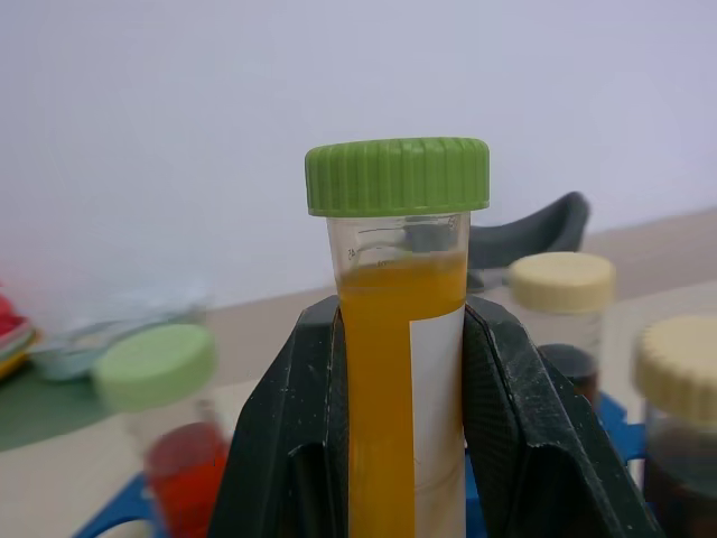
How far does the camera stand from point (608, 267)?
16.0cm

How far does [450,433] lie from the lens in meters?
0.084

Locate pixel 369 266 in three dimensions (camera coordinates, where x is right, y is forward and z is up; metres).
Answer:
(0.002, 0.076, 0.001)

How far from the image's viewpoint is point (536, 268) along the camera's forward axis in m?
0.164

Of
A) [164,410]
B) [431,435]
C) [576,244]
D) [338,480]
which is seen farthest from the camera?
[576,244]

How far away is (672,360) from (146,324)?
0.426m

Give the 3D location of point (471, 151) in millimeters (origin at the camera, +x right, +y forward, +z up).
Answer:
(18, 71, 19)

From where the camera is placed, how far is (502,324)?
77mm

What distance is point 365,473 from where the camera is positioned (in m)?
0.085

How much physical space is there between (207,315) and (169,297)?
4.9 cm

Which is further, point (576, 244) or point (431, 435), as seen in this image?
point (576, 244)

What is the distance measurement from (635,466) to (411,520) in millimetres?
117

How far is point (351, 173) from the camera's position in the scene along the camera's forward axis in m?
0.069

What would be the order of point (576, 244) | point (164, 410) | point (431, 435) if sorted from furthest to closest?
point (576, 244), point (164, 410), point (431, 435)

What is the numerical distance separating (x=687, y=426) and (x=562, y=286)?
6.1 centimetres

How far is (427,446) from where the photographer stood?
8.2 centimetres

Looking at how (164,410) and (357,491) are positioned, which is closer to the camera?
(357,491)

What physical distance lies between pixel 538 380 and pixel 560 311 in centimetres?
10.4

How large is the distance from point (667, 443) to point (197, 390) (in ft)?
0.443

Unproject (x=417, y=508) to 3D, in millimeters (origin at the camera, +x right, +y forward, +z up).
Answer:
(11, 85, -46)

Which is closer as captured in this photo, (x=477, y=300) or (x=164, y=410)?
(x=477, y=300)

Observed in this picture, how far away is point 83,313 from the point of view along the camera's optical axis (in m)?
0.487

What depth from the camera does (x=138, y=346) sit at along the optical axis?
144 mm
